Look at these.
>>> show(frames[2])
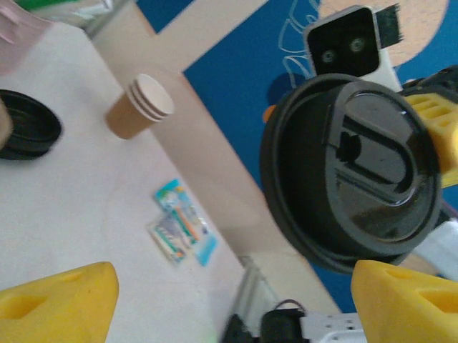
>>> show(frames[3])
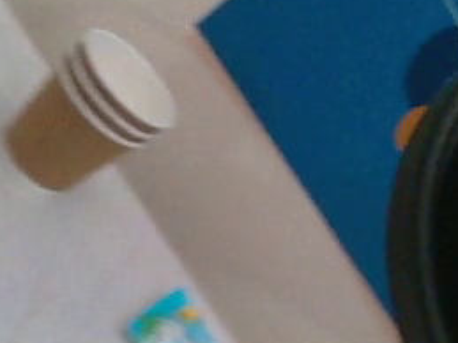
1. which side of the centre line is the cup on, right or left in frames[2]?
left
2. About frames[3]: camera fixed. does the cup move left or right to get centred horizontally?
right
